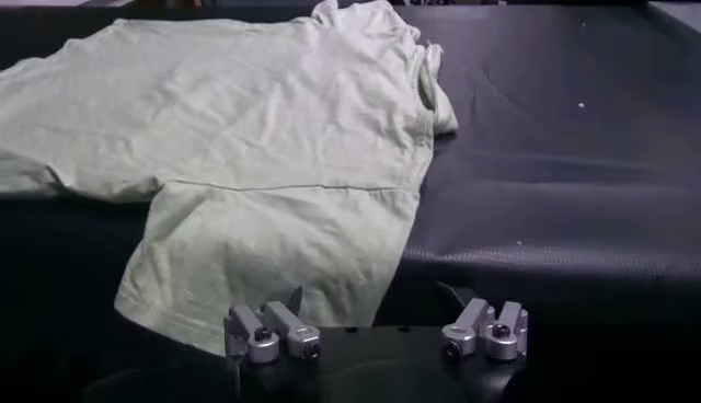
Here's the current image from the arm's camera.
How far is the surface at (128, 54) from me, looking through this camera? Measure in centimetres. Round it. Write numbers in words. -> fifty centimetres
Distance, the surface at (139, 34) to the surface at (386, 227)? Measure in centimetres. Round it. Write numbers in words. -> fifty-six centimetres
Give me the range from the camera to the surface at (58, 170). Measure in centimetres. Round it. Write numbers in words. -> thirty centimetres
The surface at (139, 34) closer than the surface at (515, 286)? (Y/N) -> N
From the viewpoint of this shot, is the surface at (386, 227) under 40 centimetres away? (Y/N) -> Y
